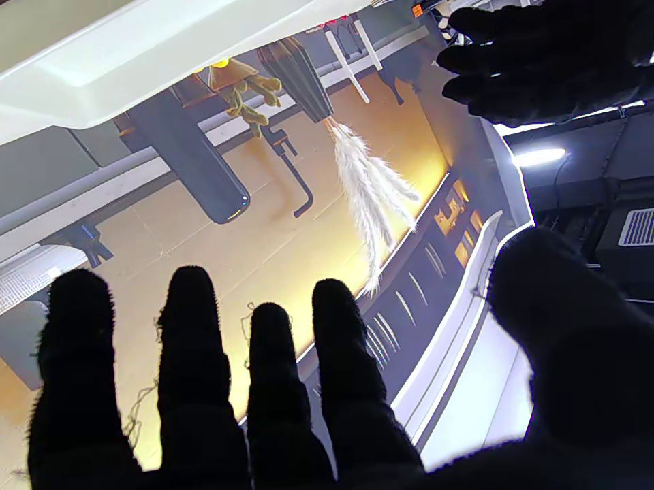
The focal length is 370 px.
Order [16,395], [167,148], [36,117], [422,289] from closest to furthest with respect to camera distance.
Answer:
1. [36,117]
2. [16,395]
3. [167,148]
4. [422,289]

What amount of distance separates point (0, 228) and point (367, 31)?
0.922 metres

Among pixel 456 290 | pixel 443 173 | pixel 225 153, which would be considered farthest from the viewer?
pixel 443 173

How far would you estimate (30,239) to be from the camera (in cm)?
38.9

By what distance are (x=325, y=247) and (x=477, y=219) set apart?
2.056 ft

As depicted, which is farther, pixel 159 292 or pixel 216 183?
pixel 216 183

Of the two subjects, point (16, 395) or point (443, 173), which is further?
point (443, 173)

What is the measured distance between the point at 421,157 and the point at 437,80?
284 millimetres

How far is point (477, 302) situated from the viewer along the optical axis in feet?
3.274

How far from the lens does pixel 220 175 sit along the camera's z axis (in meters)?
0.569

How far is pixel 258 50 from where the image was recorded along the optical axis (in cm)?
69.3

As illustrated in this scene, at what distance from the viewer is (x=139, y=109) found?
510 mm

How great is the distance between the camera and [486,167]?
121.1cm

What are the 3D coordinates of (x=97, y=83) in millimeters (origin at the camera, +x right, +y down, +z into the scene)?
(-221, -156, 333)

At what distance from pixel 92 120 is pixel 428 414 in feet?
2.494

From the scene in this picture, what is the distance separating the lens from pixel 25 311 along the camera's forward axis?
372 mm

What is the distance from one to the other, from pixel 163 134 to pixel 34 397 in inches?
14.72

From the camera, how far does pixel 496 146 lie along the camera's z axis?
1.160 m

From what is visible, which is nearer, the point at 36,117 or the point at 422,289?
the point at 36,117

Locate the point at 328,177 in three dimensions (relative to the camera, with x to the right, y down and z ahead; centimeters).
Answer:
(0.1, -13.2, 72.7)

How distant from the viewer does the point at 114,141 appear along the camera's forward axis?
47.7 centimetres

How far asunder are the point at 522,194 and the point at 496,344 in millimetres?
487

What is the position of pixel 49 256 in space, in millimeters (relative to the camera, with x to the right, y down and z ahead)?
(-323, 13, 397)
